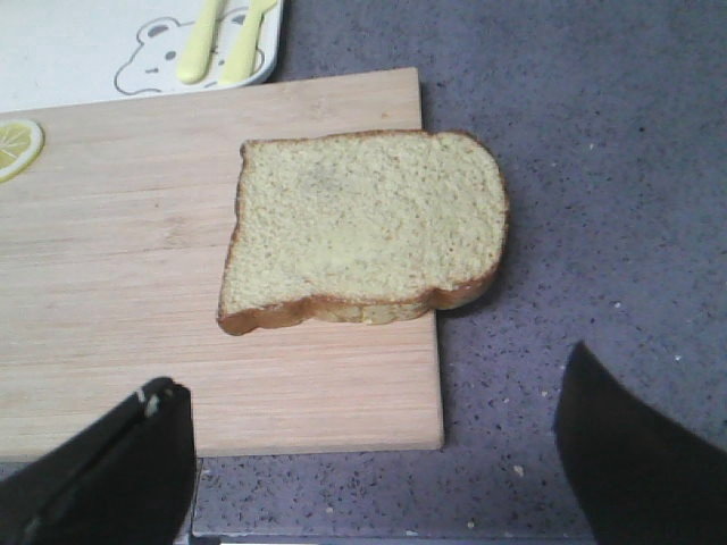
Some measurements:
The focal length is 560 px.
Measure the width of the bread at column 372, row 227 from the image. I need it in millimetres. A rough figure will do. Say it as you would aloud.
One hundred thirty-eight millimetres
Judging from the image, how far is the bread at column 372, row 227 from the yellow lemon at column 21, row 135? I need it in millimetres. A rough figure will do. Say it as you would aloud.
Two hundred sixty millimetres
